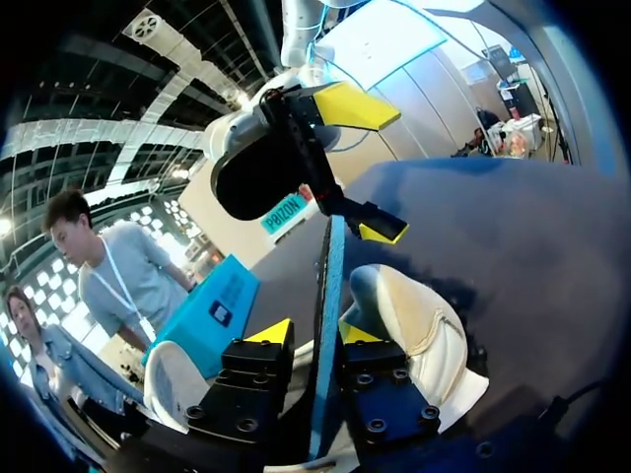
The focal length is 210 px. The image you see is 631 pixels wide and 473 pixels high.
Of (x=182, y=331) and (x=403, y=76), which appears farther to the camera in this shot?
(x=403, y=76)

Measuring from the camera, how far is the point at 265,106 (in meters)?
0.132

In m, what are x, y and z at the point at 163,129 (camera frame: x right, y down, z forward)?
(-3.758, -2.791, 3.621)

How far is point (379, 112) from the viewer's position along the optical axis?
0.278 feet

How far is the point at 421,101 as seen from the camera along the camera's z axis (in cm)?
163.6

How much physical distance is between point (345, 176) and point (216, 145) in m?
1.871

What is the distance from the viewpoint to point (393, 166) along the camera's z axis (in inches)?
25.83

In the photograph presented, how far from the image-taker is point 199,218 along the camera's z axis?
2.395 metres

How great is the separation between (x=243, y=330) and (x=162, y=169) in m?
7.496

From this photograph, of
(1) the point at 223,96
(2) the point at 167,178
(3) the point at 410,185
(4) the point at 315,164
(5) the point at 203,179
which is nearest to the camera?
(4) the point at 315,164

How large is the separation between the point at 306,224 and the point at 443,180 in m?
0.623

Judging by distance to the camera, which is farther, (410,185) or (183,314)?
(410,185)

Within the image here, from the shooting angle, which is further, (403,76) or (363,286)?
(403,76)

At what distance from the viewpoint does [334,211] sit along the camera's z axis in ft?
0.633

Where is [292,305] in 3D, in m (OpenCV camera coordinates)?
(-0.042, 0.126, 0.392)

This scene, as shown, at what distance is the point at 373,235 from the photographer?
6.38 inches

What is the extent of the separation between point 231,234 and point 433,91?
9.707ft

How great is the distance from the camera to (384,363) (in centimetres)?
6.8

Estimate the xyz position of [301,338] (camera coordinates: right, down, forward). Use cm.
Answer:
(-1.9, 14.5, 28.7)

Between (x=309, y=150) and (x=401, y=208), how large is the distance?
279 mm

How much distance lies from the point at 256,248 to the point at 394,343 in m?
2.546

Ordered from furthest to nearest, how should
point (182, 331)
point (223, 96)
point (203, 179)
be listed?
point (223, 96) → point (203, 179) → point (182, 331)

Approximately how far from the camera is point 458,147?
1.822m
